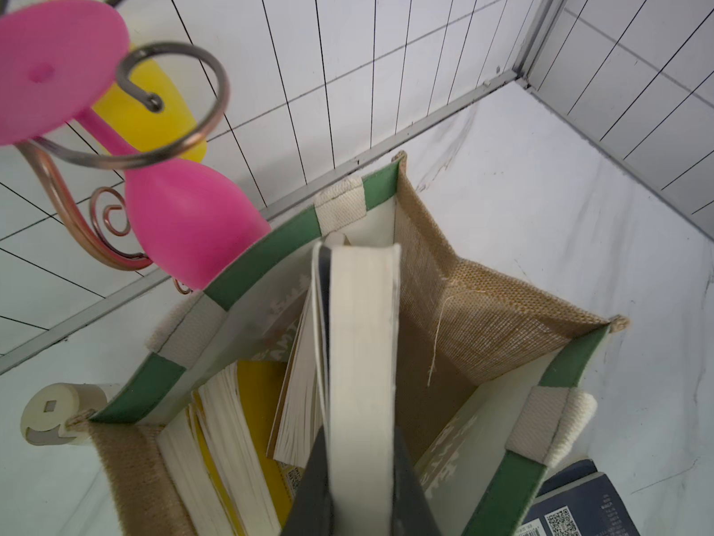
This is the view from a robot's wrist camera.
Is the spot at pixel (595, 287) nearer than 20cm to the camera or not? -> nope
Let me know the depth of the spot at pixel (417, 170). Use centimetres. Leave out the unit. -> 50.3
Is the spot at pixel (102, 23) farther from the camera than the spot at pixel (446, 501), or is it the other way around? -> spot at pixel (446, 501)
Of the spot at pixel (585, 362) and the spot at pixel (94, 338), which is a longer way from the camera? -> spot at pixel (94, 338)
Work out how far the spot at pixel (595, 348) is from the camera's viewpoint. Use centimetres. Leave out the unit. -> 16.3
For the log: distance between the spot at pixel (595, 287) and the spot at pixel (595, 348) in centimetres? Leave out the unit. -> 33.5
